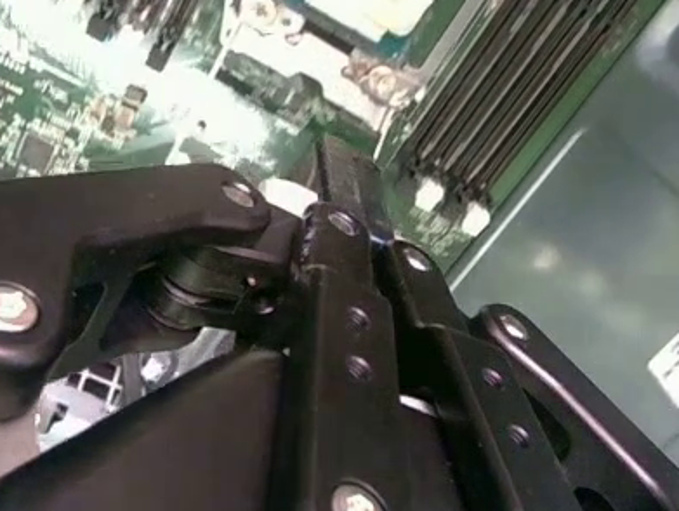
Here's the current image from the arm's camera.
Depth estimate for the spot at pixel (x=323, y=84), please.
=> 24cm.
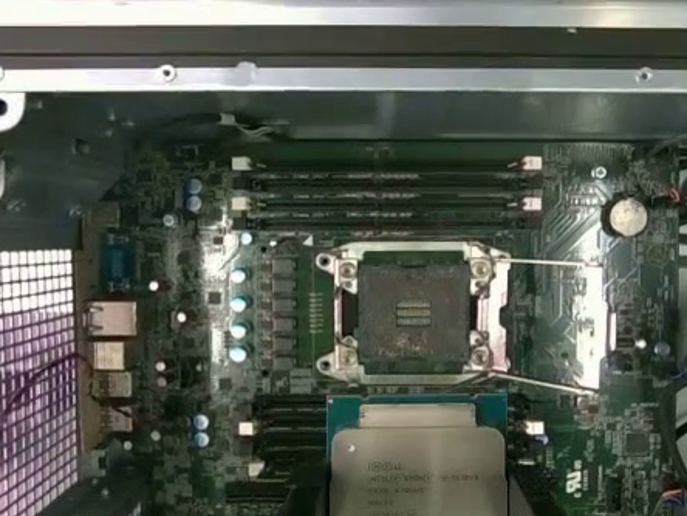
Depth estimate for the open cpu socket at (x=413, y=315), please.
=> 33cm.
